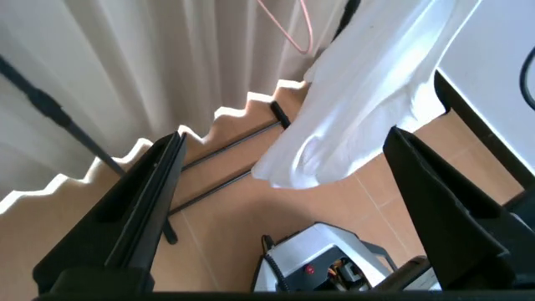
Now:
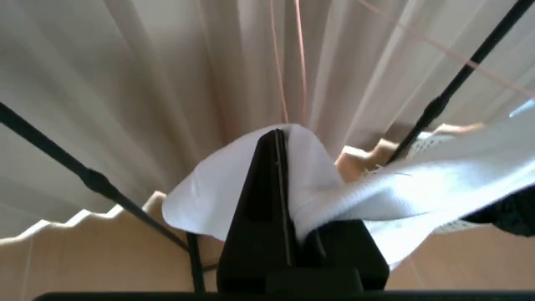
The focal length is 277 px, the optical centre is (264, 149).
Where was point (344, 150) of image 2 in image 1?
[279, 85]
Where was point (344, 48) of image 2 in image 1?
out of view
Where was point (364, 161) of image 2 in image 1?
[297, 90]
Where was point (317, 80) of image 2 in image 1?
out of view
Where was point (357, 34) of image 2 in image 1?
out of view
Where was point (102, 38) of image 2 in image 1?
out of view
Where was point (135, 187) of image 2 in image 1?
[72, 151]
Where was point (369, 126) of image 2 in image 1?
[297, 53]
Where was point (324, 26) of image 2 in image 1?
out of view
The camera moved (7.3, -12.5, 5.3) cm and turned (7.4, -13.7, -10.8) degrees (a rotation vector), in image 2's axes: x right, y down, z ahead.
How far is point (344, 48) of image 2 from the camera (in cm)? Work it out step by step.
Match in image 1: out of view, so can't triangulate
Depth by eye ~ 81.0 cm
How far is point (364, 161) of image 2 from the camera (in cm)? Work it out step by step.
Match in image 1: (297, 90)
Lens distortion: small
Corrected for the turn = (297, 90) rotated by (-7.4, 13.7, 10.8) degrees = (374, 138)
Disparity in y = 138 - 161 = -23 px
Pixels from centre = 138 - 149 = -11 px
Depth = (focal length * move down - pixels from centre * move ahead) / disparity = (277 * (-12.5) - (-11) * 5.3) / (-23) = (-3462.5 - (-58.3)) / (-23) = -3404.2 / (-23) = 148.0 cm
